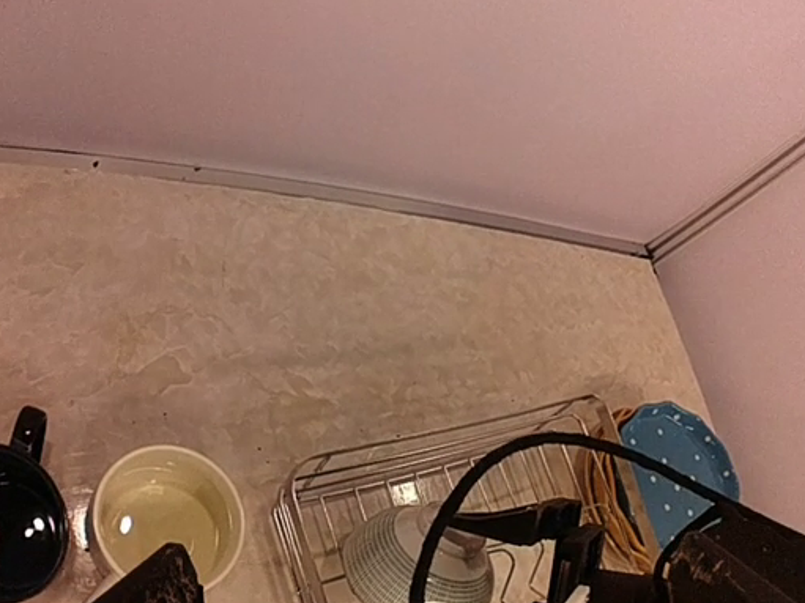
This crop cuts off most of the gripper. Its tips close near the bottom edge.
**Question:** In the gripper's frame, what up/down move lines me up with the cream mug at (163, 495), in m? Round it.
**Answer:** 0.18m down

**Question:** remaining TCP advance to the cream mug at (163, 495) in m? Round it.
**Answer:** roughly 0.18m

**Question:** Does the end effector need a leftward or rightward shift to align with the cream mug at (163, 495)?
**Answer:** left

